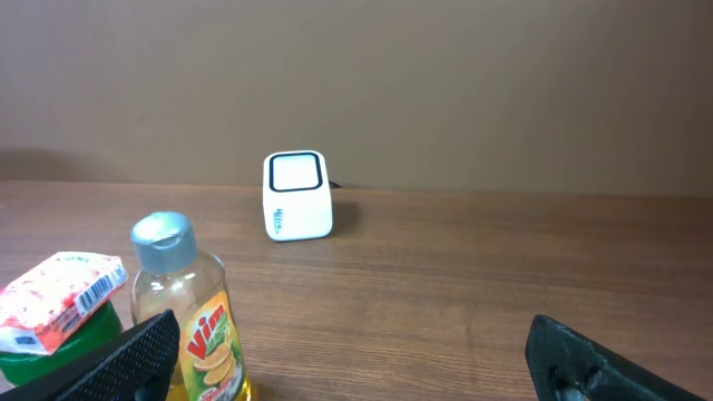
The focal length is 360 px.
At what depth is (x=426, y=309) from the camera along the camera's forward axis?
0.368 meters

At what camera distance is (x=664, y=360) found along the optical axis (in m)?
0.306

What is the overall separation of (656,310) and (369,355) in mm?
294

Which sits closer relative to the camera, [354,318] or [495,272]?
[354,318]

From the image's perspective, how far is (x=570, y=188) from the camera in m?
0.603

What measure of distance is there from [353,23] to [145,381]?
54.0cm

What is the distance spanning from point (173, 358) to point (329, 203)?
395 millimetres

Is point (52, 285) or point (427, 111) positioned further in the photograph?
point (427, 111)

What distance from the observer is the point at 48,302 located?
0.225m

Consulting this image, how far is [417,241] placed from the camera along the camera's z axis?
0.483 m

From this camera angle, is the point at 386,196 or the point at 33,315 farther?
the point at 386,196

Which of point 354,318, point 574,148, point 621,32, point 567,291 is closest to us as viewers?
point 354,318

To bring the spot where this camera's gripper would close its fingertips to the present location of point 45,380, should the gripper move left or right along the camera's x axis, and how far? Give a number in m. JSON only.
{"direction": "left", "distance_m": 0.052}

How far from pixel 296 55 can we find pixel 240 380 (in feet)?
1.519

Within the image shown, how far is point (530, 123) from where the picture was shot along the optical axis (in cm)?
56.2

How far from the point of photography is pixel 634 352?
0.313 m

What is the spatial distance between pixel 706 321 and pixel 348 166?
1.589ft

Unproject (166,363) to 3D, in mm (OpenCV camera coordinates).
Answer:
(-46, 41, 89)

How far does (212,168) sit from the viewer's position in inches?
26.25

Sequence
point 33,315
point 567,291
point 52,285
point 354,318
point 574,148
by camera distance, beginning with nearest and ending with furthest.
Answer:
point 33,315 < point 52,285 < point 354,318 < point 567,291 < point 574,148

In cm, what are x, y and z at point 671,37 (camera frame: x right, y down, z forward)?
(43.3, -22.1, 48.8)

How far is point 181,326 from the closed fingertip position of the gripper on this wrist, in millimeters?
156

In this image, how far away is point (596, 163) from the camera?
1.895 ft

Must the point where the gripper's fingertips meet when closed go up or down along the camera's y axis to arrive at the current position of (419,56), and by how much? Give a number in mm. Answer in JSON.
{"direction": "up", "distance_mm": 248}

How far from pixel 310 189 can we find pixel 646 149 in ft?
1.724

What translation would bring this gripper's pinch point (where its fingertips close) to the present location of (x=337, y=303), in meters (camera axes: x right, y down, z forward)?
(-0.016, 0.074, 0.284)

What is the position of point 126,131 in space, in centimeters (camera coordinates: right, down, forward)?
(-41.3, -12.3, 65.4)
